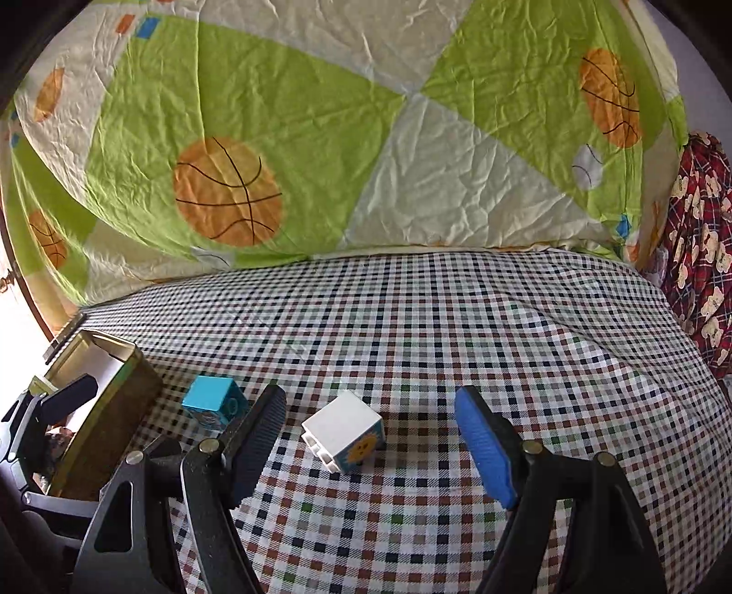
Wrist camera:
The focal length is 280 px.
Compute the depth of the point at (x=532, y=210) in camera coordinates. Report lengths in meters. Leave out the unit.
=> 0.306
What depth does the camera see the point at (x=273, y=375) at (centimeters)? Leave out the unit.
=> 22.8
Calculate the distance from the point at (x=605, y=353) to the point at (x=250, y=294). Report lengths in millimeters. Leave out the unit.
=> 402
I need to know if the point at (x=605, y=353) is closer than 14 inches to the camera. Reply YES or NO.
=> YES
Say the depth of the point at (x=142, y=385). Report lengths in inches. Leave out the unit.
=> 7.6
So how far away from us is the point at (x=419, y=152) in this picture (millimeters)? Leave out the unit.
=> 274
